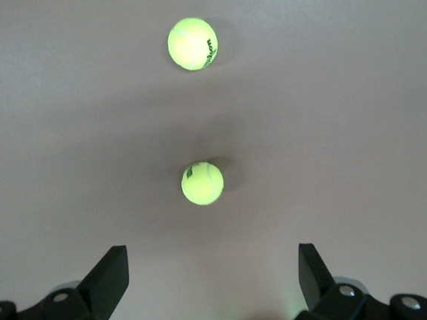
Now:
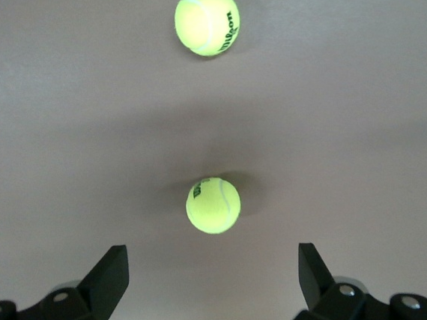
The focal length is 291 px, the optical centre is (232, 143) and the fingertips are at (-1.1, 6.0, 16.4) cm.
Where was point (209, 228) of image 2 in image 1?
[199, 201]
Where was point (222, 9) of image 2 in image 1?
[204, 37]
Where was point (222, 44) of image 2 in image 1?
[204, 62]
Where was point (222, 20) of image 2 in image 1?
[203, 46]
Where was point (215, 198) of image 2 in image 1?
[203, 178]
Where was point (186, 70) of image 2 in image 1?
[178, 79]
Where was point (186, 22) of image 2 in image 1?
[176, 47]
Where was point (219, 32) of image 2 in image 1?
[202, 54]
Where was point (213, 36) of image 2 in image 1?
[198, 57]
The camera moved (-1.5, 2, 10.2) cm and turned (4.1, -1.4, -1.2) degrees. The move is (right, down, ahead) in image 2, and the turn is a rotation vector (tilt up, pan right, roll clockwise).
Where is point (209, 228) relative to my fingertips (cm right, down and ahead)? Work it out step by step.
Match in image 1: (199, 201)
Lens distortion: small
Corrected for the turn = (199, 201) rotated by (-4.1, 1.4, 1.2) degrees = (204, 222)
Disparity in y = 222 - 228 = -6 px, too small to triangulate
Estimated depth: about 33.4 cm
Right of the camera = (x - centre x) * depth / focal length = (209 - 232) * 33.4 / 291 = -2.6 cm
Down from the camera = (y - centre y) * depth / focal length = (228 - 143) * 33.4 / 291 = 9.8 cm
From the fingertips = (right, down, depth) - fingertips = (-2.6, 9.8, 33.4) - (-1.1, 6.0, 16.4) = (-1.5, 3.8, 17.0) cm
Would closing now pinch that exact spot? no
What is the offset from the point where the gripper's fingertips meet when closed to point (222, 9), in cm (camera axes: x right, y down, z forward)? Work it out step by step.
Match in image 1: (204, 37)
Lens distortion: small
Corrected for the turn = (204, 37) rotated by (-4.1, 1.4, 1.2) degrees = (214, 60)
Disparity in y = 60 - 9 = 51 px
Pixels from centre = 60 - 143 = -83 px
Depth = (focal length * move down - pixels from centre * move ahead) / disparity = (291 * 2 - (-83) * 10.2) / 51 = (582 - (-846.6)) / 51 = 1428.6 / 51 = 28.0 cm
Right of the camera = (x - centre x) * depth / focal length = (222 - 232) * 28.0 / 291 = -1.0 cm
Down from the camera = (y - centre y) * depth / focal length = (9 - 143) * 28.0 / 291 = -12.9 cm
From the fingertips = (right, down, depth) - fingertips = (-1.0, -12.9, 28.0) - (-1.1, 6.0, 16.4) = (0.1, -18.9, 11.6) cm
Would closing now pinch that exact spot? no
